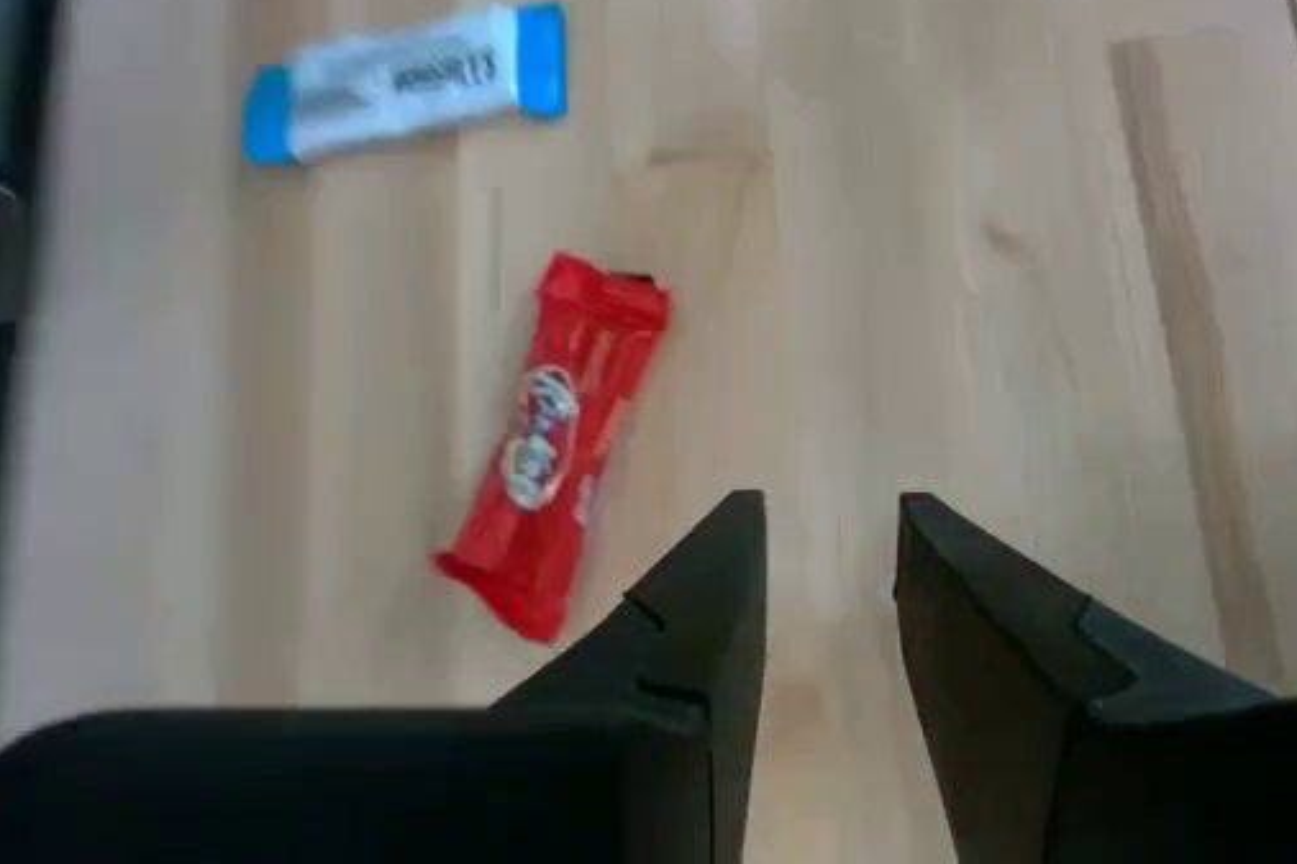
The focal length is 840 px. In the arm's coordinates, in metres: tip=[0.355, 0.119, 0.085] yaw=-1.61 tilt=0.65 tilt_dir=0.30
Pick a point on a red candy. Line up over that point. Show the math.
Red candy: pixel (552, 442)
Where the gripper would land: (912, 569)
Error right in the image ≈ -0.082 m
Error up in the image ≈ 0.029 m
Image right, in the arm's axes = (cos(yaw), sin(yaw)) = (cos(-1.61), sin(-1.61)) = (-0.039, -0.999)
Image up, in the arm's axes = (-sin(yaw), cos(yaw)) = (0.999, -0.039)
Move = error right * image right + error up * image up = -0.082 * (-0.039, -0.999) + 0.029 * (0.999, -0.039) = (0.032, 0.081) m
New position = tip + move = (0.355, 0.119) + (0.032, 0.081) = (0.387, 0.200) m
Distance to move = sqrt(0.032^2 + 0.081^2) = 0.087 m
Already lined up (within 0.02 m)? 0.087 >= 0.02, so no
